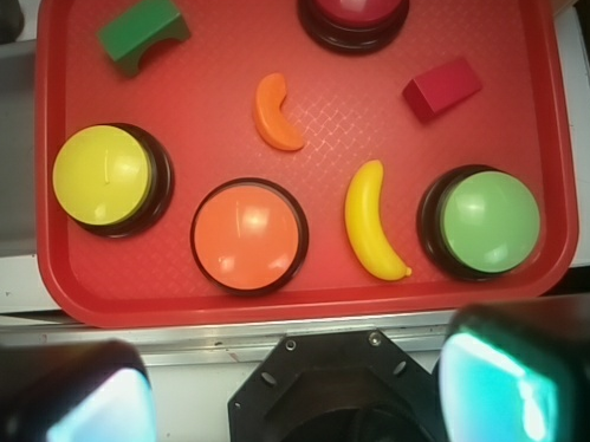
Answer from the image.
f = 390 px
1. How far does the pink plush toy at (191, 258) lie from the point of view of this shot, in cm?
I don't see a pink plush toy.
2. Point to the green button, then give the depth in cm.
(490, 221), 26.9 centimetres
3. What's the depth of pixel (425, 247) in this frame, in cm?
~29.5 centimetres
